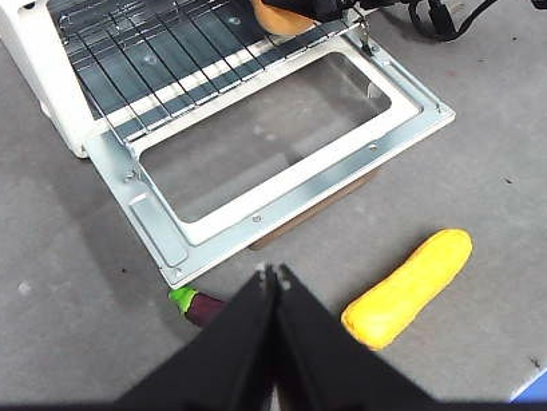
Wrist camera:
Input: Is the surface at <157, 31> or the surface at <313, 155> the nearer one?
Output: It's the surface at <313, 155>.
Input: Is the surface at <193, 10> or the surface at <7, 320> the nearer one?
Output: It's the surface at <7, 320>.
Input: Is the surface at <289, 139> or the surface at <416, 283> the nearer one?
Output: It's the surface at <416, 283>.
